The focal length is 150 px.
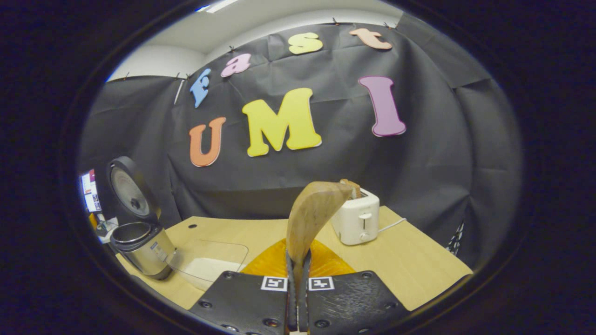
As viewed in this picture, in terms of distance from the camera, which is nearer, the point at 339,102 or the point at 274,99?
the point at 339,102

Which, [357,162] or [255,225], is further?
[255,225]

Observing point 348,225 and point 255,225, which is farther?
point 255,225

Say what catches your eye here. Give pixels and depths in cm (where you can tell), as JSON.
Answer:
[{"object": "wooden spoon", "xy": [313, 215]}, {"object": "cooker", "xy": [142, 246]}, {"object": "white toaster", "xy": [358, 219], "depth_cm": 38.7}, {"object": "wooden table", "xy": [418, 270]}]

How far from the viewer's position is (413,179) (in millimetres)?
510

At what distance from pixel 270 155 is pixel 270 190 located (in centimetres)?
17.9

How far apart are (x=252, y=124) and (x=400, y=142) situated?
65.3 centimetres

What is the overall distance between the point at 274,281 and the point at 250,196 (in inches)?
26.85

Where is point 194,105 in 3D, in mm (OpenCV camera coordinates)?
(-723, -613, 786)

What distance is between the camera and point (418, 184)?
0.503 metres

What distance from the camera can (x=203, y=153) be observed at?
2.501 feet

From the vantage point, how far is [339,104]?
51.4 cm

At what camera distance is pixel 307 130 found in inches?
22.67

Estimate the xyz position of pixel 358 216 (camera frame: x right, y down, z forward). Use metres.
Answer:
(0.174, 0.108, 0.386)

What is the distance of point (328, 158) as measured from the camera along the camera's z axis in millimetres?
572

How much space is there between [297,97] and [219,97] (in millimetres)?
529

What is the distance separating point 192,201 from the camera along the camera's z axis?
2.831ft

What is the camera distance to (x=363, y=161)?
543 mm
